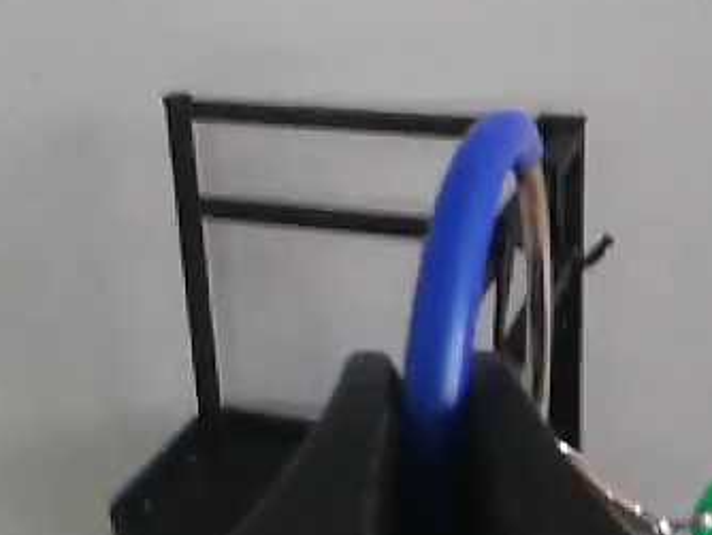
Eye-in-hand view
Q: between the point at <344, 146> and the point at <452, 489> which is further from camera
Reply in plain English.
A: Of the point at <344, 146> and the point at <452, 489>, the camera is farther from the point at <344, 146>.
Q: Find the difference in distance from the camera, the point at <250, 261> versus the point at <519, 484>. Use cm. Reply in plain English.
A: Compared with the point at <519, 484>, the point at <250, 261> is farther from the lens by 53.9 cm.
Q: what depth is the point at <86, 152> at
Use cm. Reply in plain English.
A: The distance from the camera to the point at <86, 152> is 62.6 cm.
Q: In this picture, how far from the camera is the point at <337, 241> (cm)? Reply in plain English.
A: As far as I can tell, the point at <337, 241> is 60.8 cm from the camera.
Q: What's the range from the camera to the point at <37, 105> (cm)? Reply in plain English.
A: Along the camera's viewing axis, the point at <37, 105> is 62.0 cm out.
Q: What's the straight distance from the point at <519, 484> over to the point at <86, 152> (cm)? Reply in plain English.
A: The vector from the point at <519, 484> to the point at <86, 152> has a length of 57.0 cm.
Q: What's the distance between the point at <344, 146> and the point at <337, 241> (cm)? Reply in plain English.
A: Between the point at <344, 146> and the point at <337, 241>, the distance is 5.8 cm.
